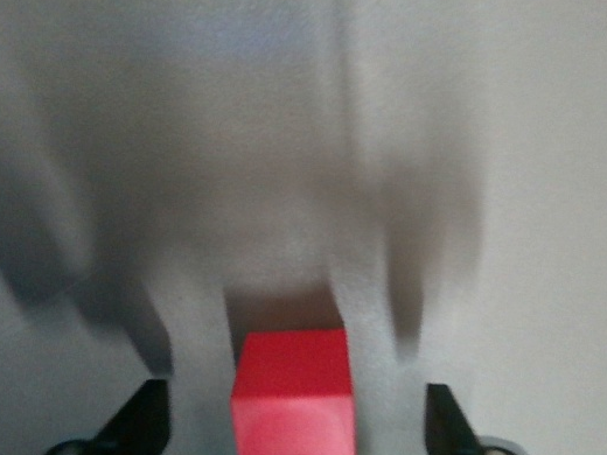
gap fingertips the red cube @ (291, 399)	4.6 centimeters
